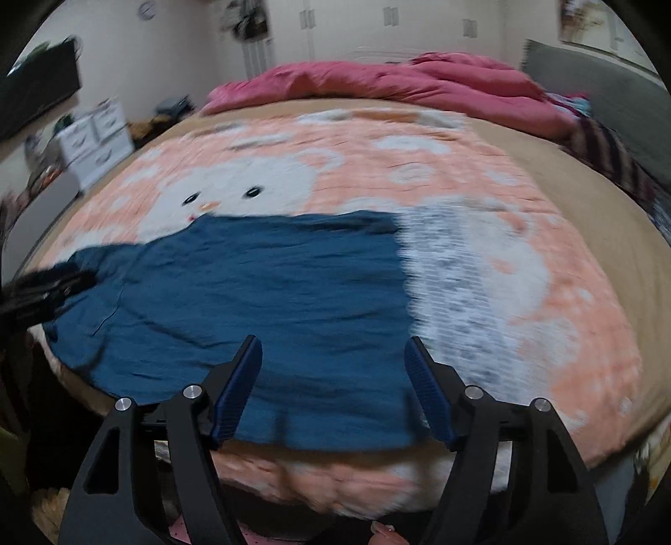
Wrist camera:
range to the spot at (159,208) - 13.9 inches.
nearest to cam (the spot at (196,92)|the spot at (442,473)) - The spot at (442,473).
the spot at (278,439) distance from lens - 5.0 inches.
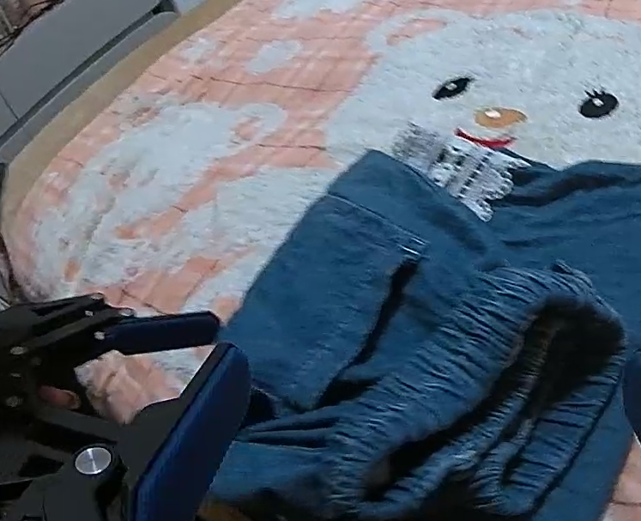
range to the spot at (371,425) - 6.2 inches.
nearest to cam (the spot at (137,29)|the spot at (474,233)) - The spot at (474,233).
the spot at (165,501) distance from lens - 3.1 inches.
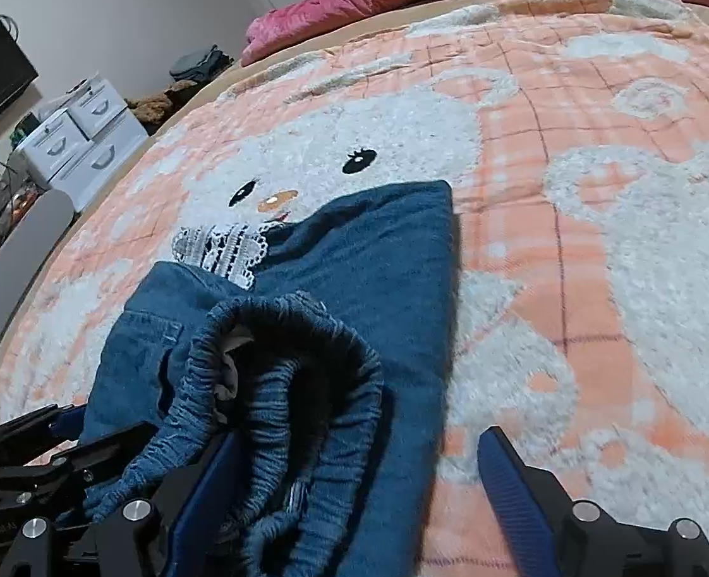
range to the spot at (540,169) - 7.5 inches.
nearest to cam (the spot at (183,214)|the spot at (649,508)) - The spot at (649,508).
the spot at (453,357) distance from lens - 5.5 inches.
